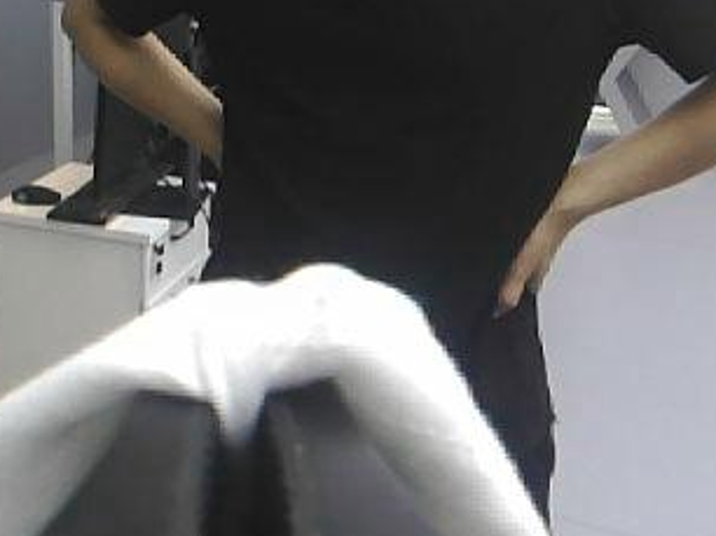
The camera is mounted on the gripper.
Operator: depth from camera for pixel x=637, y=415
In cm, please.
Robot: 277cm.
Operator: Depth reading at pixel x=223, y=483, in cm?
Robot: 10cm.
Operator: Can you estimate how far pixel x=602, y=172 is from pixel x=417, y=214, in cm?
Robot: 19cm.
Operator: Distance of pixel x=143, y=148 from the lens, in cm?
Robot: 254cm.
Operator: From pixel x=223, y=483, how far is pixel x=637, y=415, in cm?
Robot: 276cm.
